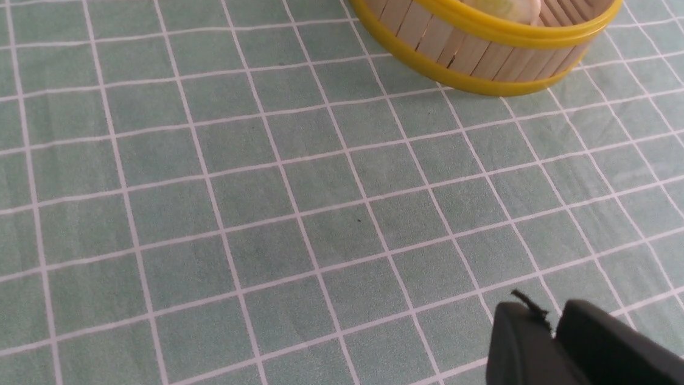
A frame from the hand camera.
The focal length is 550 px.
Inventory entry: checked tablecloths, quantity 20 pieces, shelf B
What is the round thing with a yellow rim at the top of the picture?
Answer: A basket, possibly a toy steamer
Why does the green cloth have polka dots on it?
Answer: The green cloth doesn't have polka dots; it has a grid of pale lines.
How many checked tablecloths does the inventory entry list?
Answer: 20 pieces
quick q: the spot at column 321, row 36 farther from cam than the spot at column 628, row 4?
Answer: no
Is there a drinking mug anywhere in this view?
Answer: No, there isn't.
